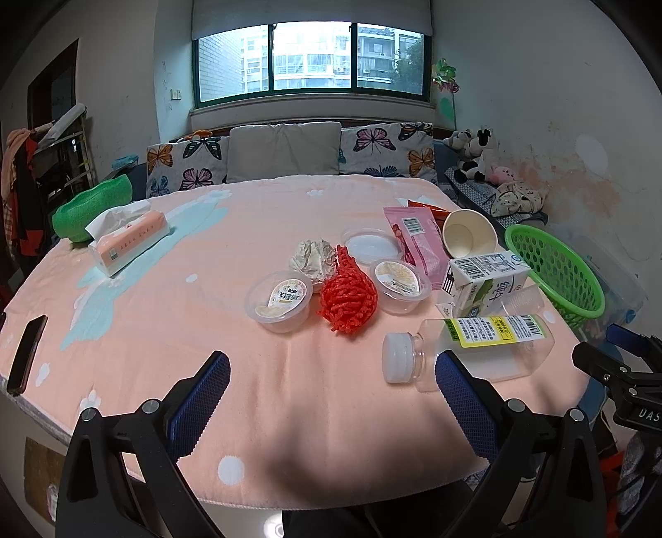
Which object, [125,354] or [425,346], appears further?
[125,354]

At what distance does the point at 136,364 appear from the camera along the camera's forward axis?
7.85 inches

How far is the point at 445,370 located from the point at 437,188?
63.3cm

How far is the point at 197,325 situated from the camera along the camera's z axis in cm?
24.9

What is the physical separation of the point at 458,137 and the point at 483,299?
1459 millimetres

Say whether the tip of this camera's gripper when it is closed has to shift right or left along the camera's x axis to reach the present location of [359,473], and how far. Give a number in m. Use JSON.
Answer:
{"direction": "right", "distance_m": 0.021}

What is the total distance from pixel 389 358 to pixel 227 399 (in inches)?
5.35

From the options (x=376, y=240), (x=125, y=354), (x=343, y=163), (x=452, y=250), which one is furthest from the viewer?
(x=343, y=163)

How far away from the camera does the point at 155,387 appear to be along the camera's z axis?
0.184 m

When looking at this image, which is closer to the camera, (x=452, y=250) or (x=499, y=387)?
(x=499, y=387)

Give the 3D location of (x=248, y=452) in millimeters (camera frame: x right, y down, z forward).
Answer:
(-60, 127, 151)

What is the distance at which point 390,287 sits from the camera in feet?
0.792

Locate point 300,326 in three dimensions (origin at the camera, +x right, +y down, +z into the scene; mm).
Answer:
(-29, 45, 249)

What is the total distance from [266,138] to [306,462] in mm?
1306

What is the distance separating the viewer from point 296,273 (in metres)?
0.254

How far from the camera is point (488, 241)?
270 millimetres

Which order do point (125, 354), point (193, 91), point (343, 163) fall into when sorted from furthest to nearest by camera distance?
point (193, 91) → point (343, 163) → point (125, 354)

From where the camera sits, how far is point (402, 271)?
10.86 inches

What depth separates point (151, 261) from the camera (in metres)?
0.353

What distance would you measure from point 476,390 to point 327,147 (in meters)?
1.284

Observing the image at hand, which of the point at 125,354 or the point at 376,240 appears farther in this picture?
the point at 376,240

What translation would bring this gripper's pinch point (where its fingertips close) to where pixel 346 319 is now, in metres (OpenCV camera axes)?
(0.015, -0.002, 0.089)

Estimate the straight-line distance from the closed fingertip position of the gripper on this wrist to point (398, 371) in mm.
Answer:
72

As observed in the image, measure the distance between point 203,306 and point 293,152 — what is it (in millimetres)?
1082

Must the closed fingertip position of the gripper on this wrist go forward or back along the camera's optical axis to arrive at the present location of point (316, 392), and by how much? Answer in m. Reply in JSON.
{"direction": "forward", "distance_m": 0.063}

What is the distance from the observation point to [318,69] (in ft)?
5.151

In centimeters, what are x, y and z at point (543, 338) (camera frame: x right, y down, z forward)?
(18.7, 5.0, 16.1)
